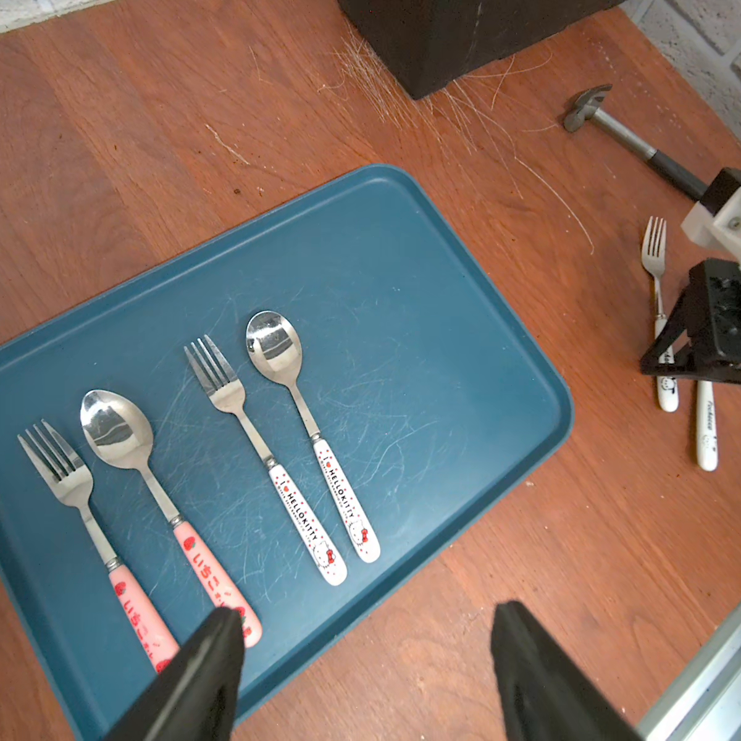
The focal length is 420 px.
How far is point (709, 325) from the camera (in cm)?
27.2
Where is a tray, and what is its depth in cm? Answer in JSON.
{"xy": [430, 270], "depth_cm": 35.1}
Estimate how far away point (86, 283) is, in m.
0.309
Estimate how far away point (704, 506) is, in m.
0.336
